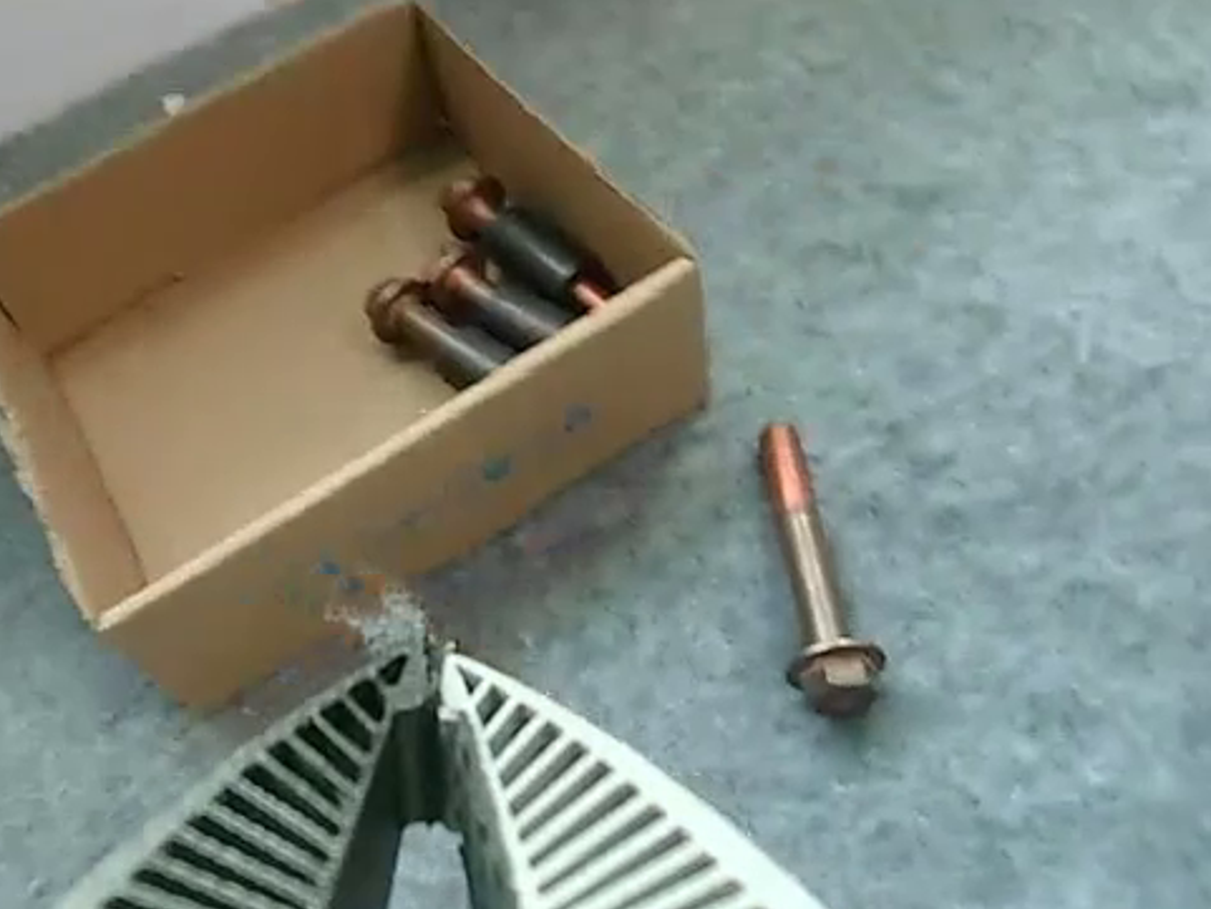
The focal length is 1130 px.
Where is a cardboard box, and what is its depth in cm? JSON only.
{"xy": [235, 462], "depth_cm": 31.8}
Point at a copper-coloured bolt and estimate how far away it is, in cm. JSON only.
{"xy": [464, 356], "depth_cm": 30.3}
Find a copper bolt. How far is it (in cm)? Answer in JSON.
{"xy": [834, 668], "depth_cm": 23.4}
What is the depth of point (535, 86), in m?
0.382
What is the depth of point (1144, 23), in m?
0.331
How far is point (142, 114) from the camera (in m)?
0.423
